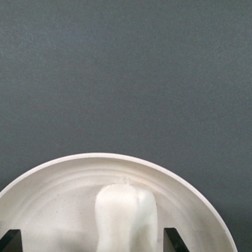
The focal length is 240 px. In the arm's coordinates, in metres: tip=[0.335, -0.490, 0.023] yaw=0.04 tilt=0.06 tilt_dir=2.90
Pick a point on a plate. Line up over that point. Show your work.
Plate: pixel (32, 187)
Spot straight below the gripper: (94, 239)
Gap right in the image ≈ -0.048 m
Gap up in the image ≈ 0.035 m
Image right, in the arm's axes = (cos(yaw), sin(yaw)) = (cos(0.04), sin(0.04)) = (0.999, 0.040)
Image up, in the arm's axes = (-sin(yaw), cos(yaw)) = (-0.040, 0.999)
Move = gap right * image right + gap up * image up = -0.048 * (0.999, 0.040) + 0.035 * (-0.040, 0.999) = (-0.049, 0.033) m
Goal = tip + move = (0.335, -0.490) + (-0.049, 0.033) = (0.286, -0.457) m
Length of the move = sqrt((-0.049)^2 + 0.033^2) = 0.059 m
Lined up to begin with (within 0.02 m)? 0.059 >= 0.02, so no
